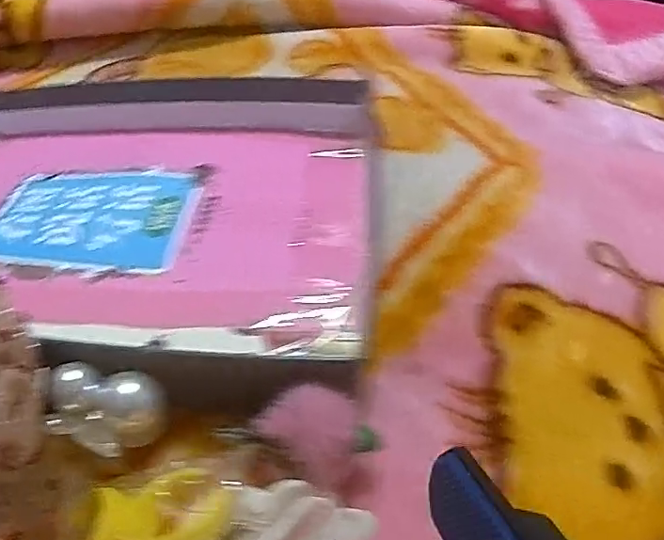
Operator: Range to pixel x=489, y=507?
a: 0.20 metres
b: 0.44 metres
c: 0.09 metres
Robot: c
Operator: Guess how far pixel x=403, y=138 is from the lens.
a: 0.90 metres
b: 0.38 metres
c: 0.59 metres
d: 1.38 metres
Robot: b
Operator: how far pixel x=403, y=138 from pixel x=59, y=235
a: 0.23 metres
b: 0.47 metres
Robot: a
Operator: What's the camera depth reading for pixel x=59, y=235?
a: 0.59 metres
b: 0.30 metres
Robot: b
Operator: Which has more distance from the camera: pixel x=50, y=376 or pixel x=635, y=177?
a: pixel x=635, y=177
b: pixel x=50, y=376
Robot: a
